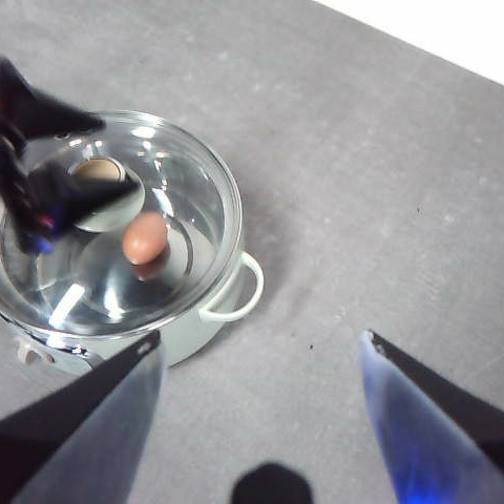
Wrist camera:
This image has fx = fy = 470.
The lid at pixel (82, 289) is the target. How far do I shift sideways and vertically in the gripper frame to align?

left by 19.5 cm, down by 15.1 cm

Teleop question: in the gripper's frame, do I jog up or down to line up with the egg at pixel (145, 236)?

down

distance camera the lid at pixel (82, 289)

51.0 cm

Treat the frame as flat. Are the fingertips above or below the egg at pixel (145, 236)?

below

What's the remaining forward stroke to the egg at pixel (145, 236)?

33.8 cm

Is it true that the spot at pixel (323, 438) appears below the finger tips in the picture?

yes

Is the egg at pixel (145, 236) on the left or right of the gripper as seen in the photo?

left

